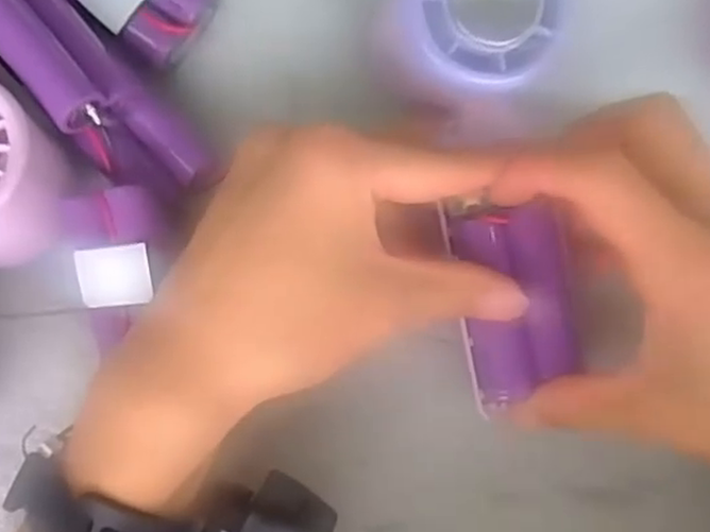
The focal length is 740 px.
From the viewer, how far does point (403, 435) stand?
11.20 inches

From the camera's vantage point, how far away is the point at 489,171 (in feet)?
0.772

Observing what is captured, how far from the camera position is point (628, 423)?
24.4cm

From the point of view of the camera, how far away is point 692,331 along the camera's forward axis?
22.0 centimetres

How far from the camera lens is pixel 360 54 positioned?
0.983 feet

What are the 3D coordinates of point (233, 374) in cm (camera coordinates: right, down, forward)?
(-3.6, 3.2, 21.0)

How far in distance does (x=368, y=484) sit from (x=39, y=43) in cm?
19.5

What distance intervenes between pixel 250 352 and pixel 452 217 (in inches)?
3.72

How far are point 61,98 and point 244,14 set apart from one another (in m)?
0.089

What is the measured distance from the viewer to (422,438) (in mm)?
285

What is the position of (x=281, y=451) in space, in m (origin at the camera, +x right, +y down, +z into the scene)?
(-0.028, 0.069, 0.269)

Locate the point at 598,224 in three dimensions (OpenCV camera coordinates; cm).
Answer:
(7.1, -1.1, 22.7)

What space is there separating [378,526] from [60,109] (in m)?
0.188

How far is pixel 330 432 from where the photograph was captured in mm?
278

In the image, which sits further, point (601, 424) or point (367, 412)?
point (367, 412)

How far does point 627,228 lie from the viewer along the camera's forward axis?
0.224 metres

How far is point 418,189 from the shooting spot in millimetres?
230

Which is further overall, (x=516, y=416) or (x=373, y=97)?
(x=373, y=97)

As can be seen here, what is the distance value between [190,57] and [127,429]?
0.150m

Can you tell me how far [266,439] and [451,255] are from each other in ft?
0.311
